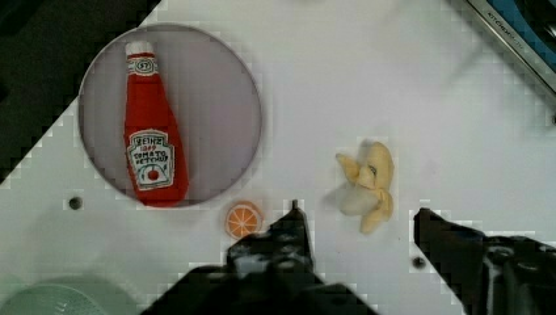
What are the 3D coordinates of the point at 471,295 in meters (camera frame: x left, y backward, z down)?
(-0.062, -0.134, 0.047)

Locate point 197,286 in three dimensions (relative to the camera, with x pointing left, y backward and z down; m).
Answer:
(0.021, -0.098, 0.033)

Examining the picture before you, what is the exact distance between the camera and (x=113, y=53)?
576mm

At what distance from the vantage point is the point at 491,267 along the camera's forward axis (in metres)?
0.121

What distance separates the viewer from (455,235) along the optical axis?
146 mm

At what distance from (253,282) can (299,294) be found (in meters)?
0.024

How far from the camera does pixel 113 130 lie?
582 mm

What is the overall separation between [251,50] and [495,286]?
515 millimetres

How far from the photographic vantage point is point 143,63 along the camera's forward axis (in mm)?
548

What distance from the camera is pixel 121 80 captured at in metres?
0.581

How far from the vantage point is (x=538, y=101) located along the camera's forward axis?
0.584 meters

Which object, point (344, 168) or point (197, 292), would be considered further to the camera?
point (344, 168)

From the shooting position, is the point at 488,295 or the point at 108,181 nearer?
the point at 488,295

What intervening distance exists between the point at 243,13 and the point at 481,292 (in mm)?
533

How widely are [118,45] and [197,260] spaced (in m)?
0.326

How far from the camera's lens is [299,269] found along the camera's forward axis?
109mm
